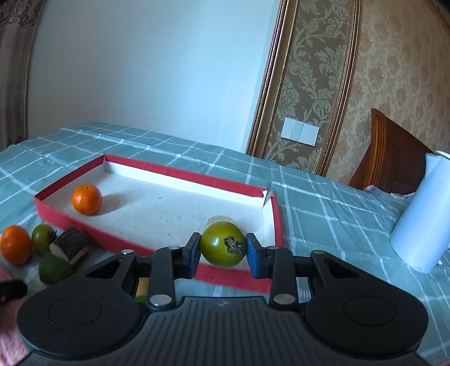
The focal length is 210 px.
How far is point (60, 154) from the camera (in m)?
0.377
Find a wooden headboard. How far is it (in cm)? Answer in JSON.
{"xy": [393, 163], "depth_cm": 87.6}
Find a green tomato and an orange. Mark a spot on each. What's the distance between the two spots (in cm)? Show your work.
Green tomato: pixel (222, 241), depth ~ 12.2 cm
Orange: pixel (86, 196), depth ~ 22.6 cm
Gap across the image ~ 17.3 cm
Depth gap = 22.6 - 12.2 = 10.4 cm
Total distance = sqrt(gap across the image**2 + depth gap**2) = sqrt(17.3**2 + 10.4**2) = 20.2 cm
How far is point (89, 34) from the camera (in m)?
0.631
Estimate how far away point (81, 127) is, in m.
0.586
